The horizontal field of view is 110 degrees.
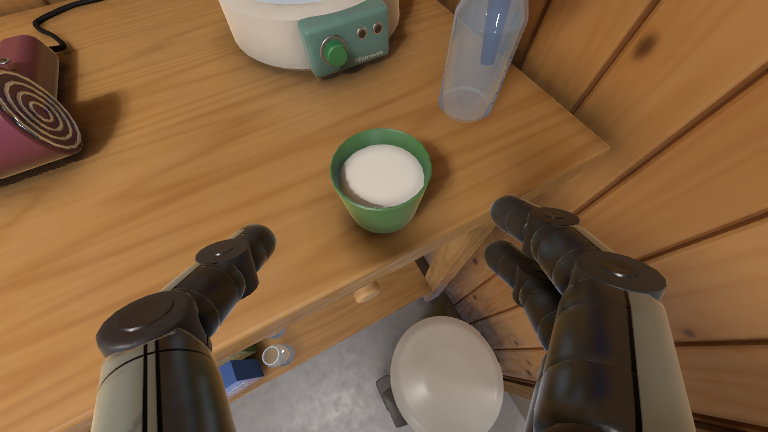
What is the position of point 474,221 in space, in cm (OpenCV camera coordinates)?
(7.6, 0.5, 22.6)

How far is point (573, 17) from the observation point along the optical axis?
25.1 cm

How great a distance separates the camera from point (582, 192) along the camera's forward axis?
321 mm

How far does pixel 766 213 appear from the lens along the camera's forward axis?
0.645ft

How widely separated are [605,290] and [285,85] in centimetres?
32.9

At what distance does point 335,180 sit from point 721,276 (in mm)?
339

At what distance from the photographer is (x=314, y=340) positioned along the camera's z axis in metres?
0.78

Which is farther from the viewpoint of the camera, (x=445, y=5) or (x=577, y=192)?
(x=445, y=5)

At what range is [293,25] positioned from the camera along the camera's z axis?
0.860ft

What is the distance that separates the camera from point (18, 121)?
0.687ft

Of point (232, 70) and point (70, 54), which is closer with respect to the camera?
point (232, 70)

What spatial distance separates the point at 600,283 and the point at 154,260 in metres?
0.27

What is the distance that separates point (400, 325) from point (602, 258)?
0.99 m

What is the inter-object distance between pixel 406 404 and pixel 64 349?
1.827 ft

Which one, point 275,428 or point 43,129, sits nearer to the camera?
point 43,129

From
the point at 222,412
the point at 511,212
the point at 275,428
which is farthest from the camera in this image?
the point at 275,428

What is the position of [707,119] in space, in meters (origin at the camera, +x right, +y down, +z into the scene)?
(0.242, -0.072, 0.201)

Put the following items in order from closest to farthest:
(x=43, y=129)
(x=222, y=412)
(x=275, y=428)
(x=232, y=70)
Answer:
(x=222, y=412) → (x=43, y=129) → (x=232, y=70) → (x=275, y=428)

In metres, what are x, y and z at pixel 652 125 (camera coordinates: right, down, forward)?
(0.231, -0.078, 0.232)

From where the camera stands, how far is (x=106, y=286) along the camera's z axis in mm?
201

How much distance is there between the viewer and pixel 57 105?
25.6cm

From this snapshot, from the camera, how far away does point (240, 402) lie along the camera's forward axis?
88.8 centimetres

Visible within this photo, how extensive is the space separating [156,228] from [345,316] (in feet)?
2.17
